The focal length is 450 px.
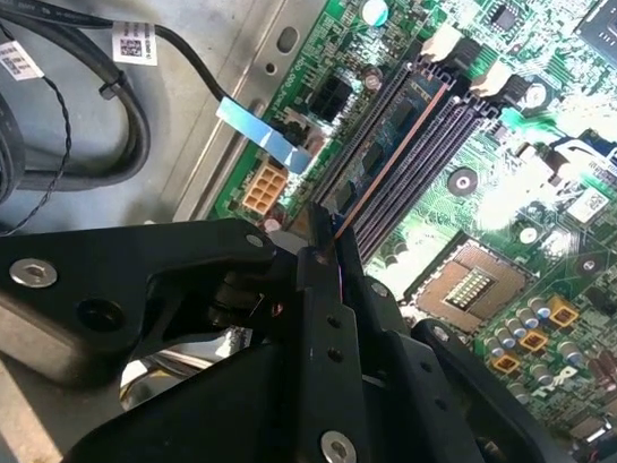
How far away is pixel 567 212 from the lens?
0.184 metres

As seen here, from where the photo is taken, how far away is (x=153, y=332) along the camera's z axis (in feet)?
0.299

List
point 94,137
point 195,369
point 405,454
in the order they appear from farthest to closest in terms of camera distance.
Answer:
point 195,369 → point 94,137 → point 405,454

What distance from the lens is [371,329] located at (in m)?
0.104

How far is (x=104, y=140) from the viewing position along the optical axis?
18.6 cm

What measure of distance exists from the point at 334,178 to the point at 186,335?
92mm

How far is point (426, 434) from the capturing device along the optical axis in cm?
7.1

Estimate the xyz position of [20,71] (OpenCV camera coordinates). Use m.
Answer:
(-0.105, -0.058, 0.164)

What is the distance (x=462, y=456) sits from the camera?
6.9 centimetres

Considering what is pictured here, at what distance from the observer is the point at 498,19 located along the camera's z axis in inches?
5.87

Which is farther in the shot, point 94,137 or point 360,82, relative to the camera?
point 94,137

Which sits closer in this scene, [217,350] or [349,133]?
[349,133]

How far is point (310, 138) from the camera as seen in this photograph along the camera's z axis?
161 millimetres

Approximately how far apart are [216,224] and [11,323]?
0.175 feet

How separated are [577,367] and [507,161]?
5.07 inches

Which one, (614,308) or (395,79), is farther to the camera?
(614,308)

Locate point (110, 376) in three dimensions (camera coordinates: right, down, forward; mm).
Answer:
(-30, 22, 67)

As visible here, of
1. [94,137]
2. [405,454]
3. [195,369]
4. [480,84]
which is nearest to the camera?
[405,454]

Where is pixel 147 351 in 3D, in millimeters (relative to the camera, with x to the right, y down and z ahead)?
(-33, 25, 90)

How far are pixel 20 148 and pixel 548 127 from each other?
0.632 feet

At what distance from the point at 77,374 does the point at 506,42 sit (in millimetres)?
159

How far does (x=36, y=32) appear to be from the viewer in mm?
144

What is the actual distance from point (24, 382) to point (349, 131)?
5.02 inches
